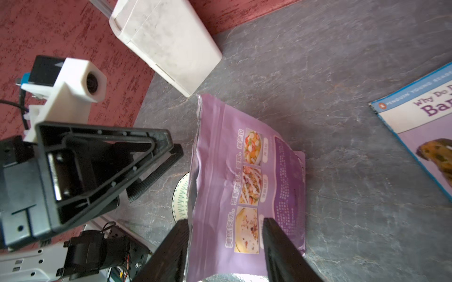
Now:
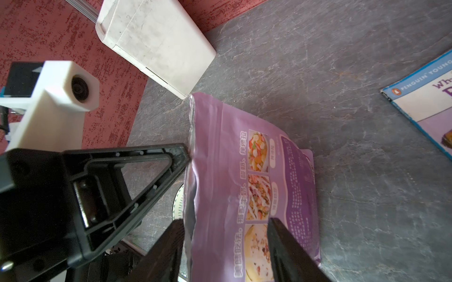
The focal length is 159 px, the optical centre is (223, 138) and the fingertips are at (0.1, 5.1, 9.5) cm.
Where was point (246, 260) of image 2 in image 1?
[236, 235]
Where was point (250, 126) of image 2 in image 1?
[248, 125]
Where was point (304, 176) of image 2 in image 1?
[294, 173]
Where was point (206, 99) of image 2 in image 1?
[211, 100]
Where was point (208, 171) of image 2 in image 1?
[209, 159]
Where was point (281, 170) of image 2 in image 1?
[272, 165]
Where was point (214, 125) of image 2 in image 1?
[216, 122]
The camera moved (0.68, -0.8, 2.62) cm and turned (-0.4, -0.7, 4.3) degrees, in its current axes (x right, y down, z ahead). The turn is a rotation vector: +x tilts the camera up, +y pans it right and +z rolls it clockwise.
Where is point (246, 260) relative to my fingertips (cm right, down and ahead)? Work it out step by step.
In image 1: (236, 235)
Lens distortion: small
With the camera's turn undone = (236, 235) rotated by (0.4, 0.7, -4.3) degrees = (245, 232)
Parallax in y = 232 - 260 = -28 px
Pixels from centre = 232 - 138 = 94 px
Depth = (focal length × move down - pixels from centre × move ahead) / parallax = (159 × (-0.8) - 94 × 2.62) / (-28) = (-127.2 - 246.28) / (-28) = -373.48 / (-28) = 13.3 cm
Right of the camera ≈ 1.9 cm
Down from the camera ≈ 9.6 cm
From the fingertips = (right, down, depth) - fingertips = (1.9, 9.6, 13.3) - (0.1, 5.1, 9.5) = (1.8, 4.5, 3.8) cm
Between the fingers? no
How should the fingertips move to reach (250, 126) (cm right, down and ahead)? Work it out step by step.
In image 1: (248, 125)
Lens distortion: small
With the camera's turn undone = (248, 125) rotated by (0.4, 0.7, -4.3) degrees = (249, 122)
Parallax in y = 122 - 126 = -4 px, too small to triangulate
Depth by eye ≈ 16.2 cm
Right of the camera = (x - centre x) × depth / focal length = (250 - 223) × 16.2 / 159 = 2.8 cm
Down from the camera = (y - centre y) × depth / focal length = (126 - 138) × 16.2 / 159 = -1.2 cm
From the fingertips = (right, down, depth) - fingertips = (2.8, -1.2, 16.2) - (0.1, 5.1, 9.5) = (2.7, -6.3, 6.7) cm
Between the fingers? no
